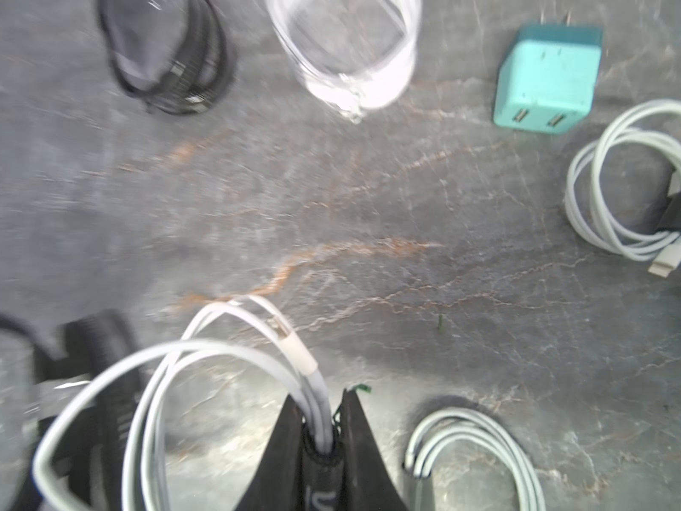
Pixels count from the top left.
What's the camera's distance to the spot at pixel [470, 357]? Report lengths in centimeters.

17.0 centimeters

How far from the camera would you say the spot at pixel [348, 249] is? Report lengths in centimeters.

18.3 centimeters

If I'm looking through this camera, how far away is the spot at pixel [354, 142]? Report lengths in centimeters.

19.2 centimeters

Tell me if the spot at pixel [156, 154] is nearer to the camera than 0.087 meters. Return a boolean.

false

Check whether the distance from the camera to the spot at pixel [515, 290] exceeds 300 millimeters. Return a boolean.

false

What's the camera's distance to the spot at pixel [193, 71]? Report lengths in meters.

0.173 meters

